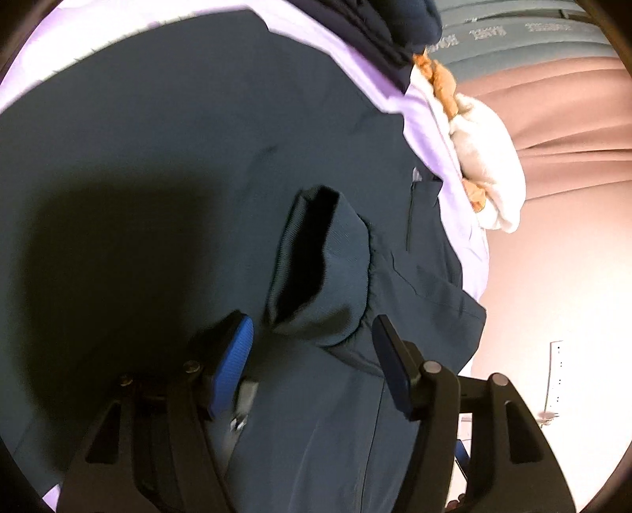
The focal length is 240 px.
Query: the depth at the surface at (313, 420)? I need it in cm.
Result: It's 14.1 centimetres away.
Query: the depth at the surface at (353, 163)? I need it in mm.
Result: That's 206 millimetres.
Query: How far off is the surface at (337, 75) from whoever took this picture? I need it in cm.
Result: The surface at (337, 75) sits about 20.8 centimetres away.
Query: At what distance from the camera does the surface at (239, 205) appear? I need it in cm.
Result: Approximately 12.0 centimetres.
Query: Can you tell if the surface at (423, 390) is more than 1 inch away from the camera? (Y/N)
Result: Y
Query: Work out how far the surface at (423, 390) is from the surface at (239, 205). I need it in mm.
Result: Best guess: 117 millimetres.
